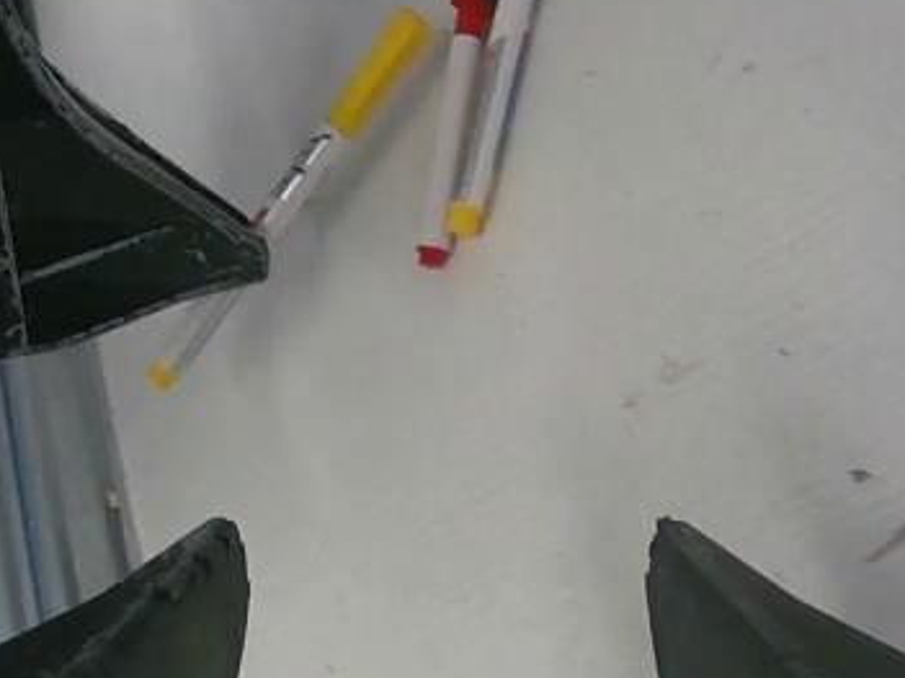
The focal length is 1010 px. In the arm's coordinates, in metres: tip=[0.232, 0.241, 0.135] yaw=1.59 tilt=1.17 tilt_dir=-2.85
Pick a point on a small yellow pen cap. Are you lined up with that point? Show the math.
Small yellow pen cap: at (398, 45)
Spot straight below the gripper: (705, 581)
Offset right in the image: about -0.082 m
Offset up in the image: about 0.163 m
Image right, in the arm's axes = (cos(yaw), sin(yaw)) = (cos(1.59), sin(1.59)) = (-0.019, 1.000)
Image up, in the arm's axes = (-sin(yaw), cos(yaw)) = (-1.000, -0.019)
Move = offset right * image right + offset up * image up = -0.082 * (-0.019, 1.000) + 0.163 * (-1.000, -0.019) = (-0.161, -0.085) m
New position = tip + move = (0.232, 0.241) + (-0.161, -0.085) = (0.071, 0.156) m
Distance to move = sqrt((-0.161)^2 + (-0.085)^2) = 0.182 m
Lined up (within 0.02 m)? 0.182 >= 0.02, so no
